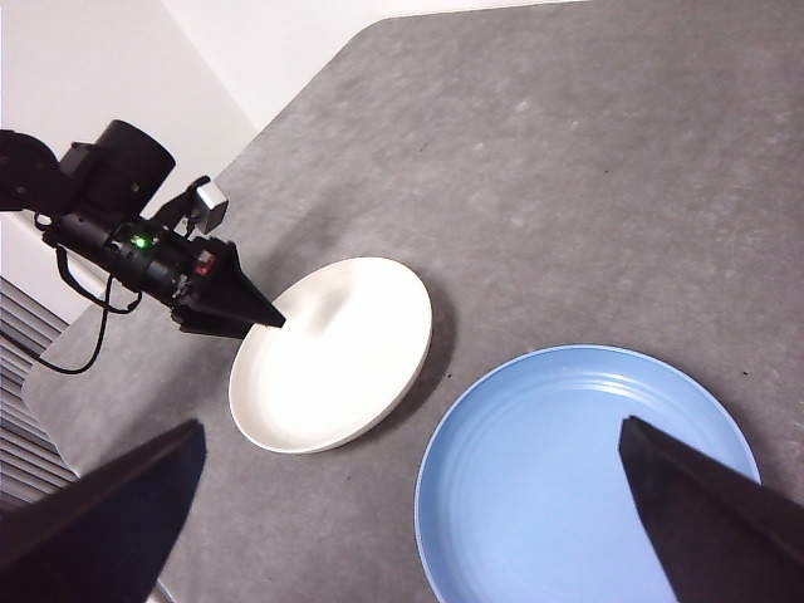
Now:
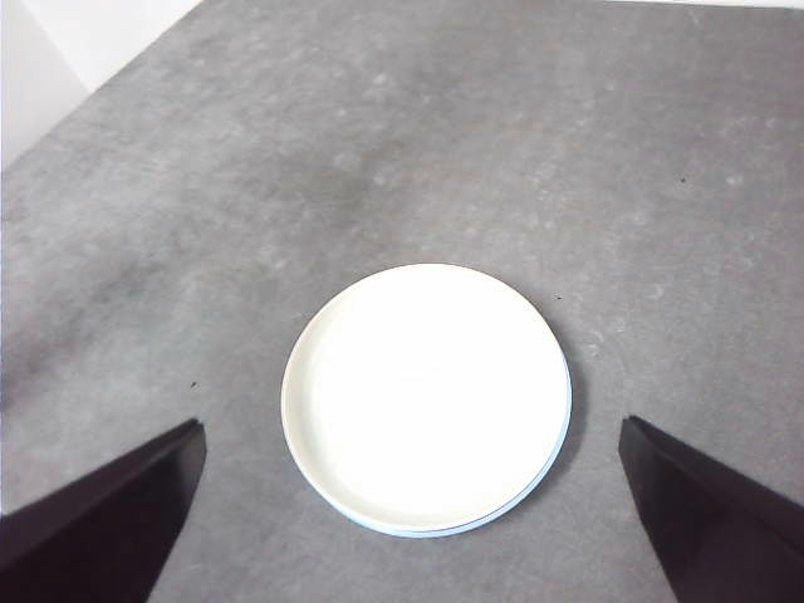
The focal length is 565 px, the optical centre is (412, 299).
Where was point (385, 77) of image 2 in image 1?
[527, 103]
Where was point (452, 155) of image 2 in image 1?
[604, 188]
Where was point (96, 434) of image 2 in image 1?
[229, 492]
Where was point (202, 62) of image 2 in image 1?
[346, 104]
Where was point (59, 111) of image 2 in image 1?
[235, 154]
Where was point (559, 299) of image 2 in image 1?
[745, 375]
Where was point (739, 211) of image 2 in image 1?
out of view
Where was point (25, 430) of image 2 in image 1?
hidden
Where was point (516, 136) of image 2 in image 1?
[685, 161]
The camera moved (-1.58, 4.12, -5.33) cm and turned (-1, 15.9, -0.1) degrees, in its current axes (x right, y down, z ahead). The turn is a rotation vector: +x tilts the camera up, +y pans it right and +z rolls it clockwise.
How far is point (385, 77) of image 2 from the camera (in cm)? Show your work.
Match in image 1: (527, 103)
Lens distortion: small
Corrected for the turn = (527, 103) rotated by (1, -15.9, 0.1) degrees = (369, 95)
Shift in y = 95 − 77 = 18 px
Pixels from centre = 95 − 299 = -204 px
Depth = (focal length × move down − pixels from centre × move ahead) / shift = (565 × 4.12 − (-204) × (-5.33)) / 18 = (2327.8 − 1087.32) / 18 = 1240.48 / 18 = 68.9 cm
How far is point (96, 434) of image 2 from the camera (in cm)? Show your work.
Match in image 1: (229, 492)
Lens distortion: small
Corrected for the turn = (229, 492) rotated by (1, -15.9, 0.1) degrees = (35, 508)
Shift in y = 508 − 434 = 74 px
Pixels from centre = 508 − 299 = 209 px
Depth = (focal length × move down − pixels from centre × move ahead) / shift = (565 × 4.12 − 209 × (-5.33)) / 74 = (2327.8 − (-1113.97)) / 74 = 3441.77 / 74 = 46.5 cm
